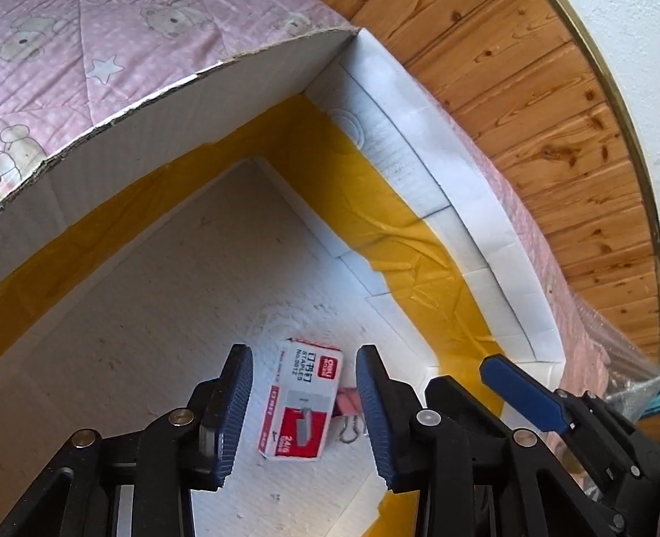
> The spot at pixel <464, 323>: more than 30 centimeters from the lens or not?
no
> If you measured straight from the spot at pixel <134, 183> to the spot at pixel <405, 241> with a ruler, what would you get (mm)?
Looks like 141 millimeters.
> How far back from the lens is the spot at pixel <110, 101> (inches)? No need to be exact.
The depth is 6 inches.
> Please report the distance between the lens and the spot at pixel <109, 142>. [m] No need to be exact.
I'd say 0.06 meters.
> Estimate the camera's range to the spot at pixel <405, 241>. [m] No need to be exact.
Roughly 0.18 meters from the viewpoint.
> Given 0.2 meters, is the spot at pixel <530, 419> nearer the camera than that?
yes
